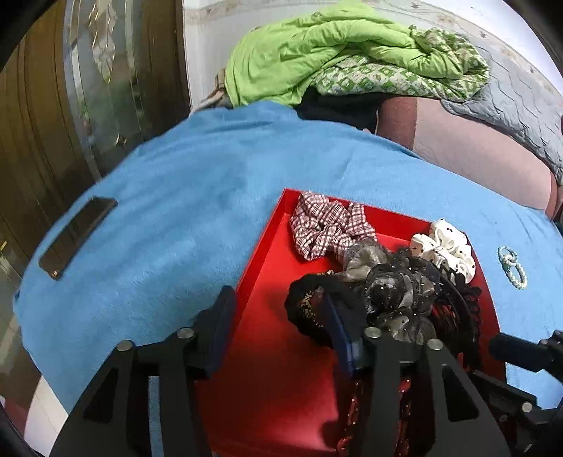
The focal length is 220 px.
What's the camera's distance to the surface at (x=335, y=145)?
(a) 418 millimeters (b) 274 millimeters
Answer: (a) 418 millimeters
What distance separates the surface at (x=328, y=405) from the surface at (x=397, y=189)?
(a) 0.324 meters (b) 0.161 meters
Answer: (a) 0.324 meters
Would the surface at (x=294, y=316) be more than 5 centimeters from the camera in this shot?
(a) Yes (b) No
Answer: (a) Yes
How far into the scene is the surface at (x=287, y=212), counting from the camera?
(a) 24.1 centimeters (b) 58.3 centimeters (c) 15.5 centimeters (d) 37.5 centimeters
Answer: (a) 24.1 centimeters
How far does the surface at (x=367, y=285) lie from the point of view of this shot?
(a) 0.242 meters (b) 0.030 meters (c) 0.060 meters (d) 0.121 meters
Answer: (d) 0.121 meters
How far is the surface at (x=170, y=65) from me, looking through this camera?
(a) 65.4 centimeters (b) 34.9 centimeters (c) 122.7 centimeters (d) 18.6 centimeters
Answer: (a) 65.4 centimeters
